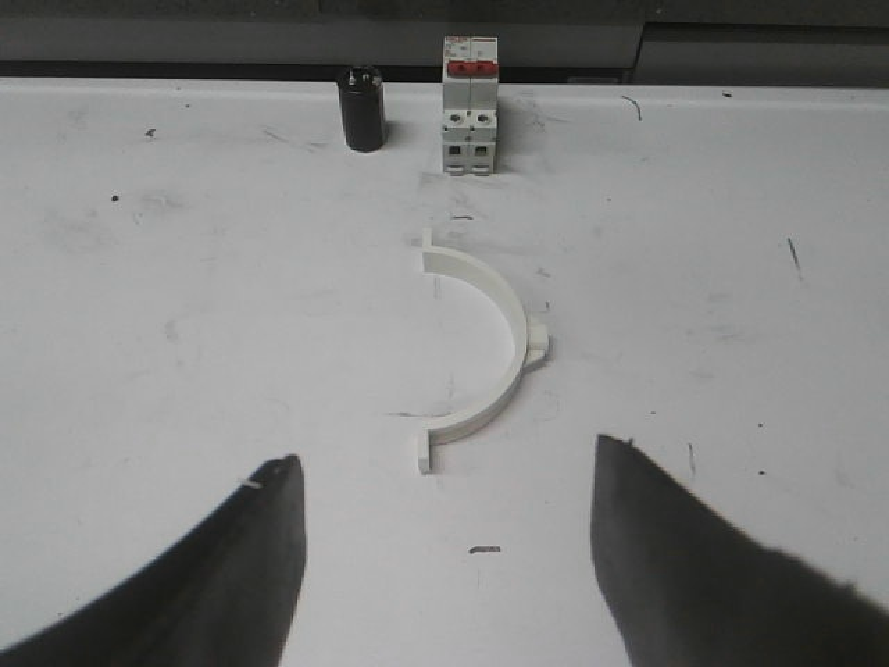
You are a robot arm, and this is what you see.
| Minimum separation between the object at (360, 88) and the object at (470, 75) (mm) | 41 |
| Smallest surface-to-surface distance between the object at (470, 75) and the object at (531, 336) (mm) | 69 |
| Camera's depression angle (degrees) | 58 |
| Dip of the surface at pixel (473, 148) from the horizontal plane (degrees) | 87 |
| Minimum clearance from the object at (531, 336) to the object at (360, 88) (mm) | 98 |
